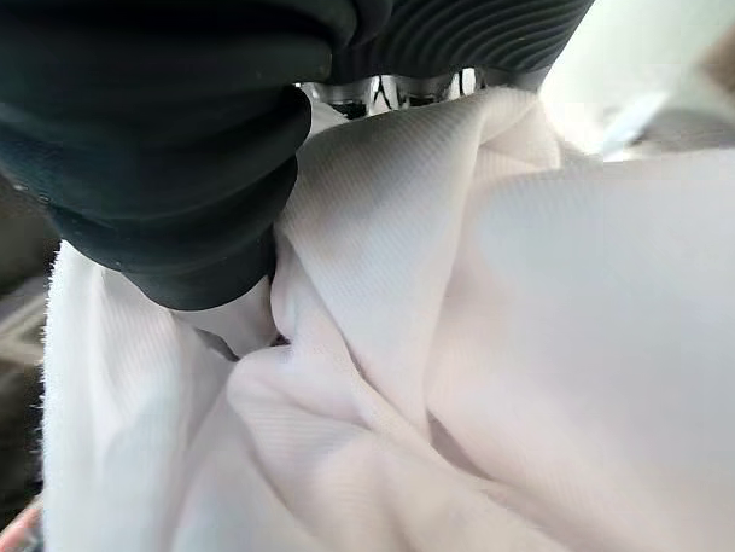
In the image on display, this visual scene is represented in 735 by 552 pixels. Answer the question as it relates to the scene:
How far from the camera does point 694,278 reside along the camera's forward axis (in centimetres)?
7.8

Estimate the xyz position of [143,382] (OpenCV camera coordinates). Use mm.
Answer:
(-49, 23, 81)

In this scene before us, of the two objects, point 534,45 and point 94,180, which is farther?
point 534,45

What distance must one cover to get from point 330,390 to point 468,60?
81 millimetres

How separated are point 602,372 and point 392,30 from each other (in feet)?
0.275

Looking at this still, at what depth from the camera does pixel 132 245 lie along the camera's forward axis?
5.9 cm

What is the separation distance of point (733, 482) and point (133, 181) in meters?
0.119

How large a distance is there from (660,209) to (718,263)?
15mm

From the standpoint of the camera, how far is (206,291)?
0.071m

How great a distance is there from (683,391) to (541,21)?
8.1cm

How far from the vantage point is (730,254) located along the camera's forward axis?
7.4cm

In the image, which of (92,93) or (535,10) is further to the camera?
(535,10)

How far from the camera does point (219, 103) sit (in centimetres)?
4.8

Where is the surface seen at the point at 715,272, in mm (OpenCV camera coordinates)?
(67, -1, 76)

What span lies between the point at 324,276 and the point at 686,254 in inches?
2.85

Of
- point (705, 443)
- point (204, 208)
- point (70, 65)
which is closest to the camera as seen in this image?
point (70, 65)

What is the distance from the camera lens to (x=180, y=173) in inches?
2.01

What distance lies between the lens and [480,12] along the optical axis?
0.258ft

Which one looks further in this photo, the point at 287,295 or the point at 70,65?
the point at 287,295

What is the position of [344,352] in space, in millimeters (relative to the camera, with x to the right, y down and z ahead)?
(-4, 15, 75)

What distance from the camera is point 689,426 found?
8.2cm

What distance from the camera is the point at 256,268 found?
2.95 inches

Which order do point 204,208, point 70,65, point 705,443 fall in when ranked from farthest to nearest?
point 705,443 → point 204,208 → point 70,65
